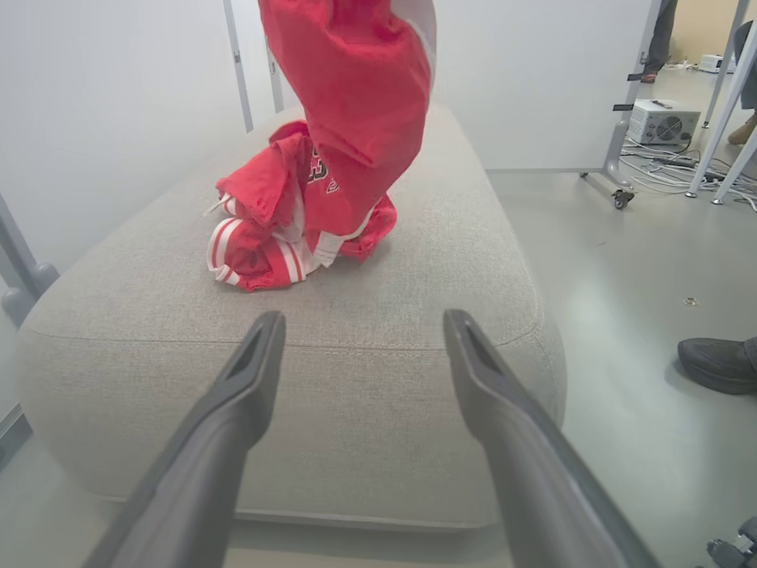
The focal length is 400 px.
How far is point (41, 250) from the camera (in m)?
0.671
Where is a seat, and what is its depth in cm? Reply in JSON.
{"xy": [339, 374], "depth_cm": 32.8}
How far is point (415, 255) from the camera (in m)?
0.390
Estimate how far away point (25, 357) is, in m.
0.369
